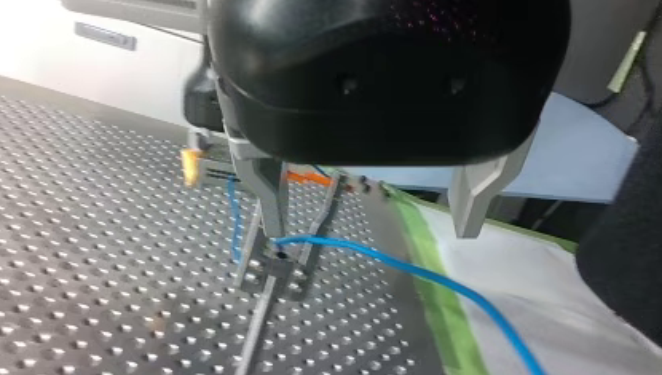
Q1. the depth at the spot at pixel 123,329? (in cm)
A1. 30.2 cm

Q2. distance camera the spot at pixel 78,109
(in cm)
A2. 58.9 cm

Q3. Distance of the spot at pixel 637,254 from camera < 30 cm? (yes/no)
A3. no

